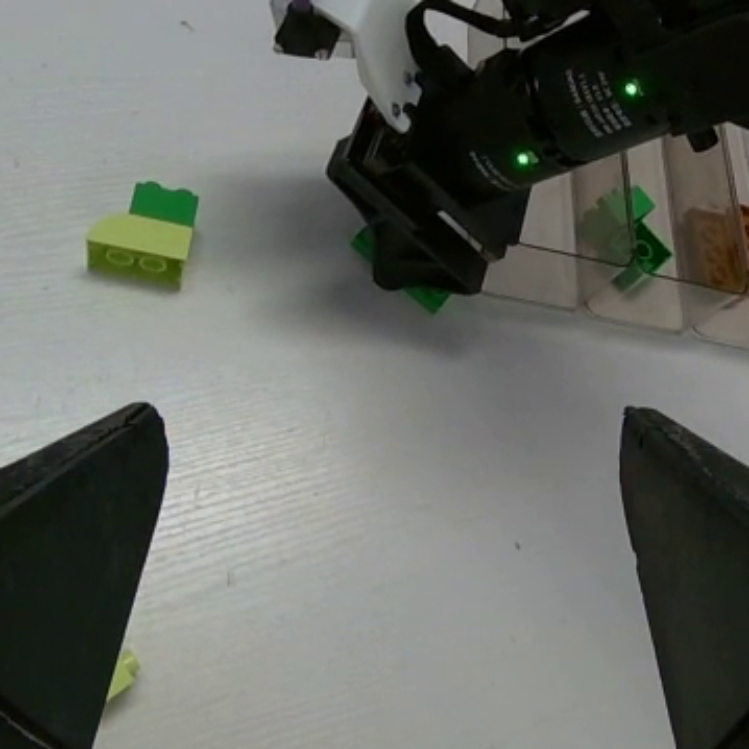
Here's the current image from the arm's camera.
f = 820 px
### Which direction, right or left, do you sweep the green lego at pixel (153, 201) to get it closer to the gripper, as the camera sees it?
right

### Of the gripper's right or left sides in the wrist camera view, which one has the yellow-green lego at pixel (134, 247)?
left

